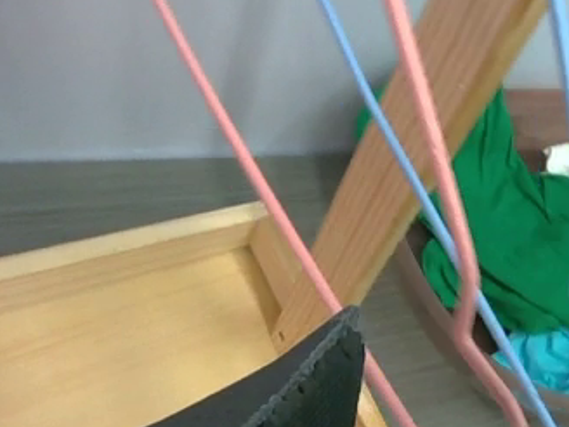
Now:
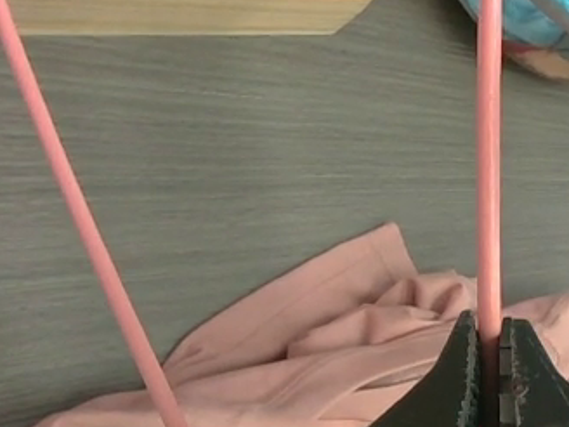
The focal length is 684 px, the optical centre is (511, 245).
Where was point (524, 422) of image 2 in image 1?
on the gripper
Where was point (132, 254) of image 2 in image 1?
out of view
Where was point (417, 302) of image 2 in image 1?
out of view
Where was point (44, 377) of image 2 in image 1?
out of view
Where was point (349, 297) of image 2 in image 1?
out of view
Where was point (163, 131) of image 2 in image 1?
out of view
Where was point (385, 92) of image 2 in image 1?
out of view
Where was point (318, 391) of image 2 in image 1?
out of view
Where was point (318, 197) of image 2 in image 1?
out of view
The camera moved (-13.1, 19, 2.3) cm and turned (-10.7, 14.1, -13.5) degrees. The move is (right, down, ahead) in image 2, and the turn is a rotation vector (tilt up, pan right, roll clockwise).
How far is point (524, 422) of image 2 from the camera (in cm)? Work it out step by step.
Same point in image 1: it moves with the camera, so can't triangulate
Depth by eye ≈ 8.7 cm
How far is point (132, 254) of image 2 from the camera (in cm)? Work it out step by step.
Same point in image 1: out of view, so can't triangulate
Depth by eye ≈ 34.8 cm
